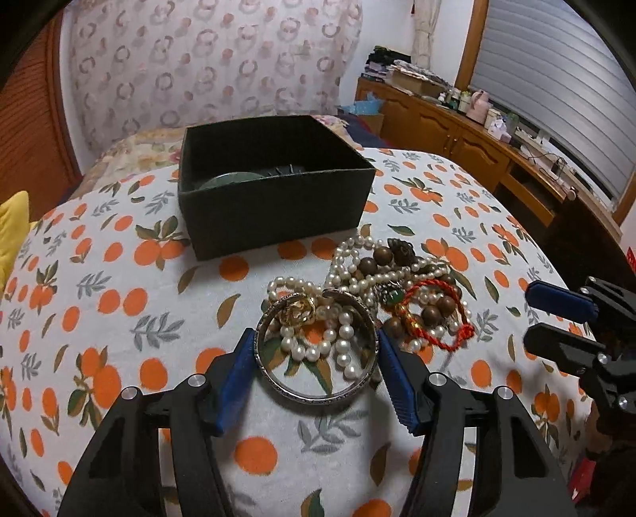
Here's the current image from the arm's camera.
**From the camera, how far is the spot at 468,354? Tell me briefly.**
13.8cm or so.

**From the camera, how far is the spot at 365,276? Tell me briefly.**
15.6cm or so.

**From the camera, how far is the spot at 384,67? Tell me briefly.**
144.4cm or so.

**From the camera, how far is the spot at 136,160? Tell me briefly.**
74.0cm or so.

**From the camera, how far is the spot at 429,459? Tell me briefly.**
4.4cm or so.

**From the camera, how far is the spot at 340,184? Tell me briefly.**
15.3cm or so.

**Can you tell how far the spot at 295,381 is from the camera? Tell me briefly.**
I'd estimate 11.8cm.

